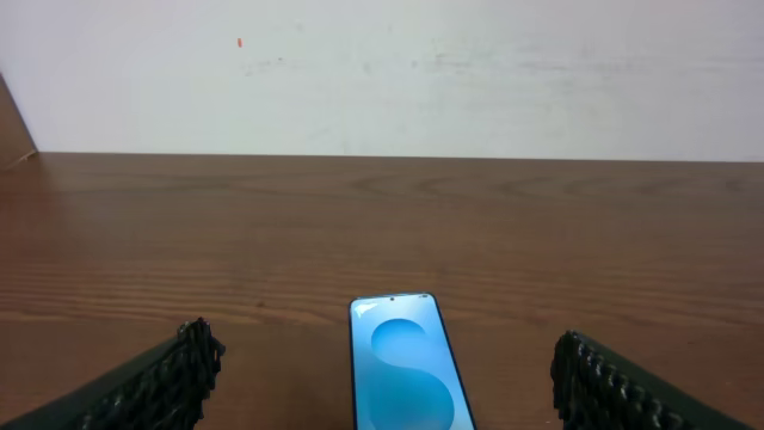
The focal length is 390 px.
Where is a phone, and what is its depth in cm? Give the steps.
Pixel: (410, 398)
Edge pixels: (352, 365), (454, 360)
Span in the image = √((454 − 352)² + (365 − 360)²) = 102 px
True span ≈ 7.3 cm
Depth = focal length × true span / span in the image = 390 × 7.3 / 102 = 27.9 cm
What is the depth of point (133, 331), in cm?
30.9
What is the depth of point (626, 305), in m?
0.343
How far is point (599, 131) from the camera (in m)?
0.599
